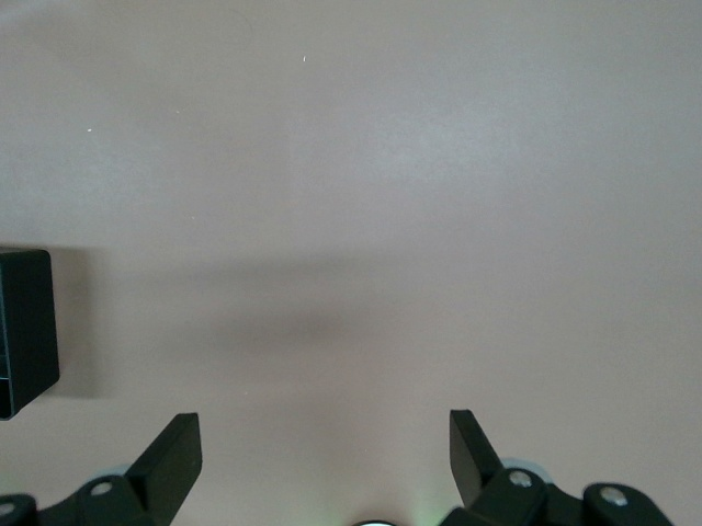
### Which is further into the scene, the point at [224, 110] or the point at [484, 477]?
the point at [224, 110]

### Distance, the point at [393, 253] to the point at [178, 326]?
35.8 centimetres

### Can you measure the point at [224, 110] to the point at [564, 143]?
48.5 centimetres

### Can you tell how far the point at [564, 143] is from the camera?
59.2 centimetres

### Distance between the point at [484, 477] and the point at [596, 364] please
63.6 centimetres

